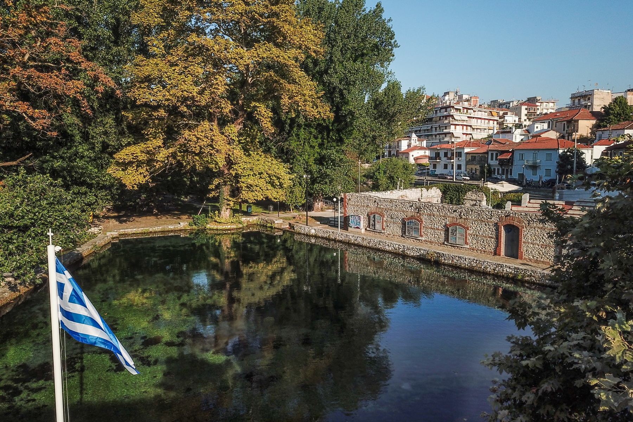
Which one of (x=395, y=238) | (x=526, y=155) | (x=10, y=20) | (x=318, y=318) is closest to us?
(x=318, y=318)

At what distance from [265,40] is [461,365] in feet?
104

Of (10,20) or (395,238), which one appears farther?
(395,238)

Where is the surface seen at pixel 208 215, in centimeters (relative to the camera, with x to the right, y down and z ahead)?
(-1024, 45, 4169)

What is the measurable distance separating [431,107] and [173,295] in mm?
54241

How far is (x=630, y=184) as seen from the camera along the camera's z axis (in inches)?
267

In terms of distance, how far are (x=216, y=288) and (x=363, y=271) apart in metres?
8.78

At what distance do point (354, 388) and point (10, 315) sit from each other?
1565cm

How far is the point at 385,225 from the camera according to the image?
3406cm

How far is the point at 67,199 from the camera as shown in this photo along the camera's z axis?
2400 cm

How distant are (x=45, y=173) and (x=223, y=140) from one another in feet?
45.2

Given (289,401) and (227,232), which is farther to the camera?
(227,232)

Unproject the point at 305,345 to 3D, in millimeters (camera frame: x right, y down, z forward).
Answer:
(-405, 4923, 16062)

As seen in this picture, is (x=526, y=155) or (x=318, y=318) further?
(x=526, y=155)

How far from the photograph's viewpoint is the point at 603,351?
6215 mm

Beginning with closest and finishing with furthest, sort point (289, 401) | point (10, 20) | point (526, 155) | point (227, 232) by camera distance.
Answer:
point (289, 401)
point (10, 20)
point (227, 232)
point (526, 155)

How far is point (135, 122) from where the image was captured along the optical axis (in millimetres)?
36875

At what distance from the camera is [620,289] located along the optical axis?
255 inches

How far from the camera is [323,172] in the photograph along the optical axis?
4297 centimetres

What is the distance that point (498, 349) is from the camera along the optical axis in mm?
15578

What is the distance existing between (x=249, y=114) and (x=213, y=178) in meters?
7.60

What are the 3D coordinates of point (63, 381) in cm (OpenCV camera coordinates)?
(-773, 519, 1341)

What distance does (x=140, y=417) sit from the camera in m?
11.6
